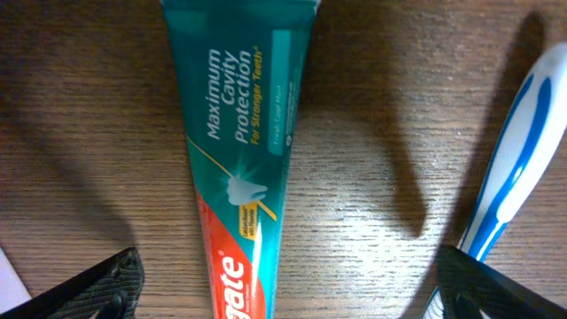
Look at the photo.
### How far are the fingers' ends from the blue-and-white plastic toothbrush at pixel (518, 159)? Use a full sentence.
The gap between the jaw tips and the blue-and-white plastic toothbrush at pixel (518, 159) is about 76mm.

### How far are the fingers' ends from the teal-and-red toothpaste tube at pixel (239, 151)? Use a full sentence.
The gap between the jaw tips and the teal-and-red toothpaste tube at pixel (239, 151) is about 46mm.

